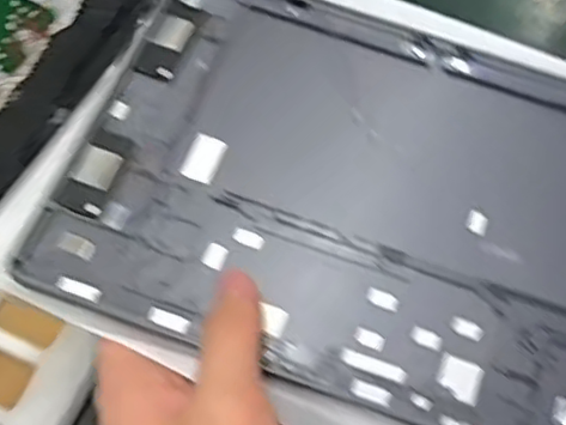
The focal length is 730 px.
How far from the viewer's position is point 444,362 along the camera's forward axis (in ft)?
0.901

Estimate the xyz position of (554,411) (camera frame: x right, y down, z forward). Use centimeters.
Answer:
(10.2, 7.5, 26.6)

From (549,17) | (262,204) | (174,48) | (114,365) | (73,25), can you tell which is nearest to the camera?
(114,365)

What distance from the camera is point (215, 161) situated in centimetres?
30.9

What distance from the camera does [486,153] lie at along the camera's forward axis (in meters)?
0.311

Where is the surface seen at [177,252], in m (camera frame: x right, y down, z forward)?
(-0.041, 0.016, 0.293)

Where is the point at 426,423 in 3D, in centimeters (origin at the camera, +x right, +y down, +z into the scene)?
(5.3, 7.8, 26.4)

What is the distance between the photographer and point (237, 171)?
0.306 metres

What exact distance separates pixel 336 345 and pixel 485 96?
13.1cm

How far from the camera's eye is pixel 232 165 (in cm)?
30.7

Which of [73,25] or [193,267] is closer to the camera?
[193,267]

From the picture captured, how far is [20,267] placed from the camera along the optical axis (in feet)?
0.942

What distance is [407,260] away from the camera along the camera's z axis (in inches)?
11.44

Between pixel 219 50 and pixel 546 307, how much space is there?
7.05 inches

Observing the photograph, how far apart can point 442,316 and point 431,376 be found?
0.079 feet

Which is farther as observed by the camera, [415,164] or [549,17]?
[549,17]

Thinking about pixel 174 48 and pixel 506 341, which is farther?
pixel 174 48

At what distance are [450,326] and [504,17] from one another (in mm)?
322

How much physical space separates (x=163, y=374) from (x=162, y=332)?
1.6 centimetres

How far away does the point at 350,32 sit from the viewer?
0.332m

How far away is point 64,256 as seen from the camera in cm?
29.1

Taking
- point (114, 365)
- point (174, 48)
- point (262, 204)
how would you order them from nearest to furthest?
point (114, 365), point (262, 204), point (174, 48)

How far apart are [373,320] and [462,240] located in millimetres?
51
